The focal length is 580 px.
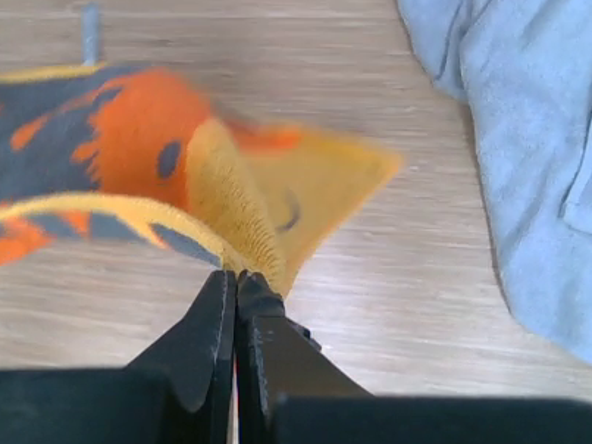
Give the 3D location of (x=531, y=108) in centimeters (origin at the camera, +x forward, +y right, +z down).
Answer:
(38.8, 15.4, -7.5)

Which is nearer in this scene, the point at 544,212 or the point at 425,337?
the point at 544,212

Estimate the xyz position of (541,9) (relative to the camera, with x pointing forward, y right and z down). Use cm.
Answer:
(37.5, 15.6, -13.6)

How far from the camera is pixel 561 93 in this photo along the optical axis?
385mm

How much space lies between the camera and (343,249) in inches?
17.01

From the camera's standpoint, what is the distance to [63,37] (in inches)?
17.77

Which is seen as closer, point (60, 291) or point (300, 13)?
point (300, 13)

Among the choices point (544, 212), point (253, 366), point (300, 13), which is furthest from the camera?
point (300, 13)

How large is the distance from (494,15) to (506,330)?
0.215 metres

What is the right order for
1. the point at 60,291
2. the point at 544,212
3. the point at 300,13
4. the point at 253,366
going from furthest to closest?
the point at 60,291, the point at 300,13, the point at 544,212, the point at 253,366

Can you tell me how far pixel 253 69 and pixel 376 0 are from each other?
10.3cm

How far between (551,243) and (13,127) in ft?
1.300

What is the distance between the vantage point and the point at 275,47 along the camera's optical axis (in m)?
0.430

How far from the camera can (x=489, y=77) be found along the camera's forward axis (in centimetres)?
38.8

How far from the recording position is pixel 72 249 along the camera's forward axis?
46.1cm

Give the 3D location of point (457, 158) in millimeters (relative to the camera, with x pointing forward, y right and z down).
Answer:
(418, 114, -46)

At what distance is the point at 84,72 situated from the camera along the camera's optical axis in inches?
17.32

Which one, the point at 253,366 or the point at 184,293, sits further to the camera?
the point at 184,293

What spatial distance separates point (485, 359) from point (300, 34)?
271 millimetres

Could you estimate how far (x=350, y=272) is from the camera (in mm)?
432

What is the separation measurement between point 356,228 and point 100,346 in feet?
0.748

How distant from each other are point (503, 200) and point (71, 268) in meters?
0.335

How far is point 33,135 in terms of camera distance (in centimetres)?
40.8
